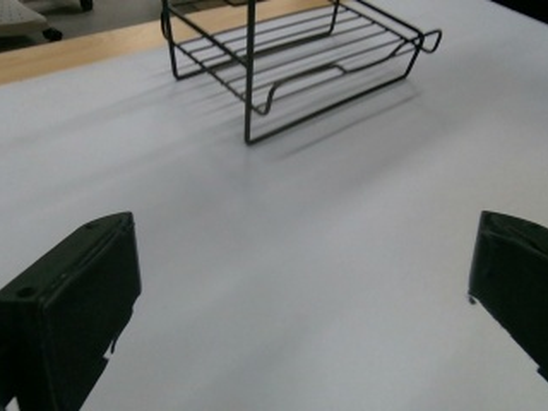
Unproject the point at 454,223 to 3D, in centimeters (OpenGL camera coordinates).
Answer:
(11.9, -1.2, -24.8)

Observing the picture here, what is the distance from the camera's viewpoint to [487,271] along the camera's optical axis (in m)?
0.085

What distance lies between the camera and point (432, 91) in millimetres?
360

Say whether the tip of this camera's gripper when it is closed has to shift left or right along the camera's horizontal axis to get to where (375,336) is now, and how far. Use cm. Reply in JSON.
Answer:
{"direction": "right", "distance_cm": 4.5}

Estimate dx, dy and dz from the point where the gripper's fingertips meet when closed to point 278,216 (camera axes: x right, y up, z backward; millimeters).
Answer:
(-4, 1, -122)

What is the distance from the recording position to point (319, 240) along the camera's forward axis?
8.93 inches

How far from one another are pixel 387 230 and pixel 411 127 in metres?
0.121

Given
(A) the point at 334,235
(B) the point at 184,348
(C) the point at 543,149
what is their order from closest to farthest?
(B) the point at 184,348
(A) the point at 334,235
(C) the point at 543,149

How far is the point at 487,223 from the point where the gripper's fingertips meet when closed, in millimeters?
51

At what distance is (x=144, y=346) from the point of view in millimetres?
174

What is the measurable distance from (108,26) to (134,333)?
1830 millimetres

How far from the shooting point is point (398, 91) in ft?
1.155

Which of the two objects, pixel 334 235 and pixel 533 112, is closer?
pixel 334 235

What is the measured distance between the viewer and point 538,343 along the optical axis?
2.93 inches

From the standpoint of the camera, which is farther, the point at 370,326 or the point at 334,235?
the point at 334,235

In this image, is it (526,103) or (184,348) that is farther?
(526,103)

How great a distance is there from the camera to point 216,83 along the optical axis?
0.330 meters

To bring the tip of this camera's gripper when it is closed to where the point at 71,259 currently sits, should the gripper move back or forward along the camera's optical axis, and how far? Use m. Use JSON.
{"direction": "back", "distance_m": 0.046}

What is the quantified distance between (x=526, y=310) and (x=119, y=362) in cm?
16.1

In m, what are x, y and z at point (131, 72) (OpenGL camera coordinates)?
(-0.128, 0.118, -0.327)

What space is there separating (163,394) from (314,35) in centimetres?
38.2

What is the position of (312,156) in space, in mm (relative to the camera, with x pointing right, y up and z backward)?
(28, 36, -278)

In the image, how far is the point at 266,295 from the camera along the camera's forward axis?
199 millimetres

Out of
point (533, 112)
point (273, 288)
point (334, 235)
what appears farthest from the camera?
point (533, 112)

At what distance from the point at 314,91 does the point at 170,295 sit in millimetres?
227

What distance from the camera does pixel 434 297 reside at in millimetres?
209

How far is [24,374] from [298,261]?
166 mm
